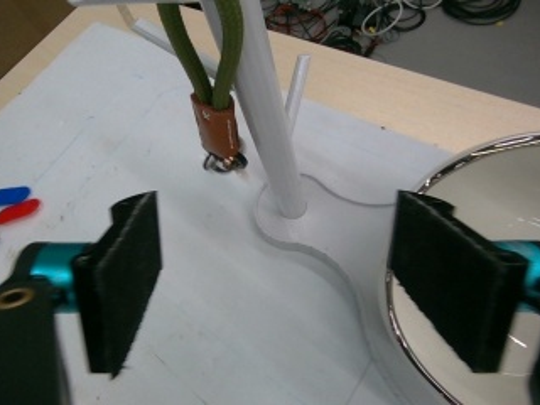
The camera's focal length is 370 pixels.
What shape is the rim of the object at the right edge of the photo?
The rim is curved, like part of a circle or oval.

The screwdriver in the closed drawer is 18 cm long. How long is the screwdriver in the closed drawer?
The screwdriver in the closed drawer is 18 cm long.

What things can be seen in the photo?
White stand, green cord lanyard, bowl-like object, cables, red and blue items, gripper jaws

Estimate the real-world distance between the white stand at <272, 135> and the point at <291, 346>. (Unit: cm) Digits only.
13.8

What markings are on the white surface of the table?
Faint lines and scuffs

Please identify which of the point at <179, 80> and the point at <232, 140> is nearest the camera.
point at <232, 140>

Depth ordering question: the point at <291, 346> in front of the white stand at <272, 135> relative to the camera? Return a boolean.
False

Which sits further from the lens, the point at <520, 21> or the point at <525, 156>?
point at <520, 21>

